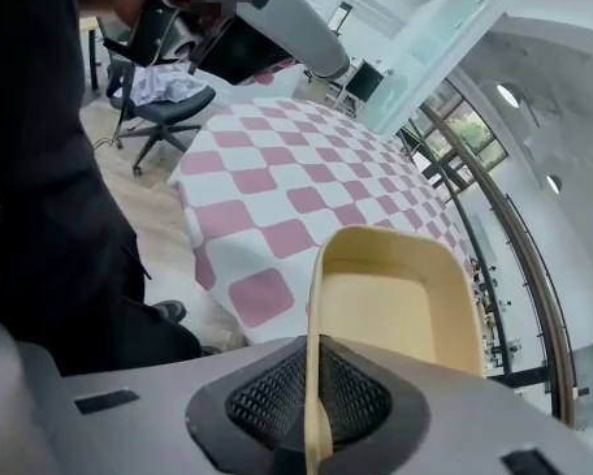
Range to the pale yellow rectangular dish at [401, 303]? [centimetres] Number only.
14.1
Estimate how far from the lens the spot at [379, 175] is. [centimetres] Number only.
57.8
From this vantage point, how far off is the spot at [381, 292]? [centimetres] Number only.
14.4
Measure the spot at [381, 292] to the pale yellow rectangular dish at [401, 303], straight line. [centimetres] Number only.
2.0
